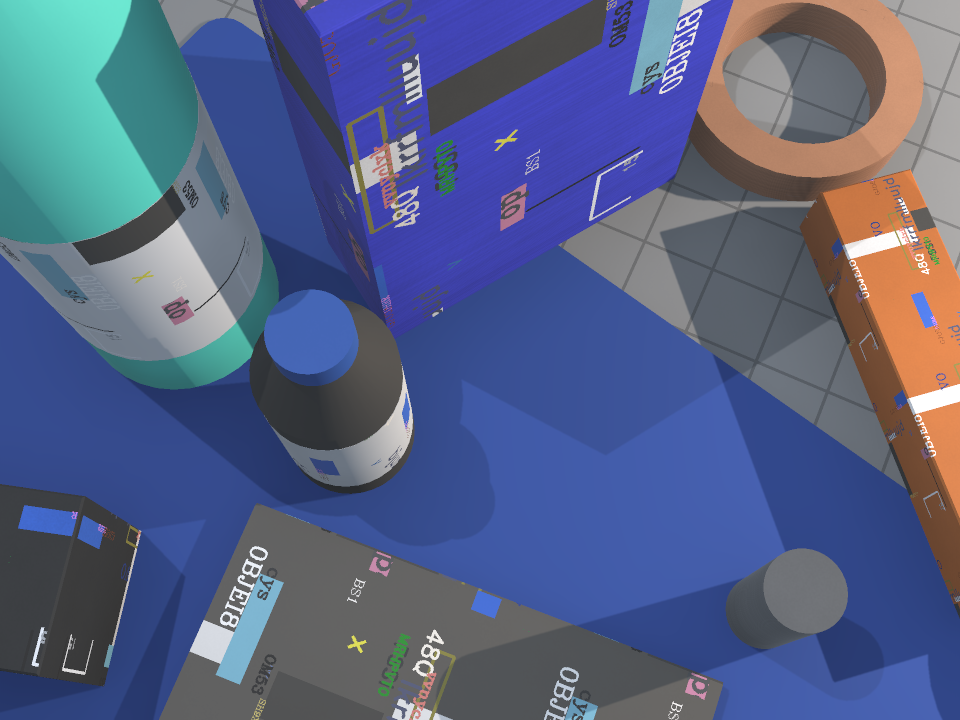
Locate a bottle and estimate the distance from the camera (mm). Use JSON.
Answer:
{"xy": [333, 391], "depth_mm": 393}

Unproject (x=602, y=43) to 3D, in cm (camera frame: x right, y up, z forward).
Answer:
(4.1, 10.6, 38.3)

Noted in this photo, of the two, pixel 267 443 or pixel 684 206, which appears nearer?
pixel 267 443

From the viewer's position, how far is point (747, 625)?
44.7 centimetres

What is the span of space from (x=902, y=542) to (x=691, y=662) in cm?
10.4

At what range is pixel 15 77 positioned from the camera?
285 millimetres

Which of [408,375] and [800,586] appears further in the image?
[408,375]

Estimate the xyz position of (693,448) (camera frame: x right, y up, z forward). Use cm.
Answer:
(9.3, -3.9, 49.8)

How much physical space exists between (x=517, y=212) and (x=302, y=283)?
0.114m

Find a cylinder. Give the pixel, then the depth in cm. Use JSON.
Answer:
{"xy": [787, 599], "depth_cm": 41.0}

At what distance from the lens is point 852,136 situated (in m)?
0.521

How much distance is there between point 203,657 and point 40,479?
109mm

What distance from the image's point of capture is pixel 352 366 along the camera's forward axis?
39.3 cm

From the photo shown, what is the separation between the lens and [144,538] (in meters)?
0.486

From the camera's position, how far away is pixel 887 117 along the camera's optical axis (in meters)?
0.525

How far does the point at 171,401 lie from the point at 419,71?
9.16 inches

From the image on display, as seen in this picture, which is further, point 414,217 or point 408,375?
point 408,375

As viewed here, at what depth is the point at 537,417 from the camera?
50.3 centimetres

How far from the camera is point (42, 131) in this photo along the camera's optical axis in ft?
0.998
